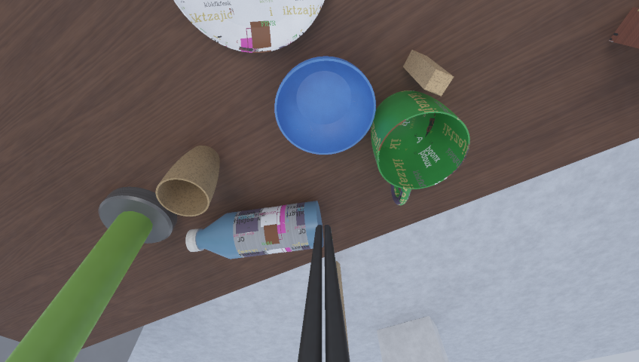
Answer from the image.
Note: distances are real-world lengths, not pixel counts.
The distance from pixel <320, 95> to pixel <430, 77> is 108 mm.
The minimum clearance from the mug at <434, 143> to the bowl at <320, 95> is 4 mm.
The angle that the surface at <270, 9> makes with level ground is 0°.
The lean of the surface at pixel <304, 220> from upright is 32°.
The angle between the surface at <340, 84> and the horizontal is 0°.
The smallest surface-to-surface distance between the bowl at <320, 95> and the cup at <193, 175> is 86 mm.
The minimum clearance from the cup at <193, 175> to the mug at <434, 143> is 166 mm.
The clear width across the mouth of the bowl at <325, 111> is 91 mm.
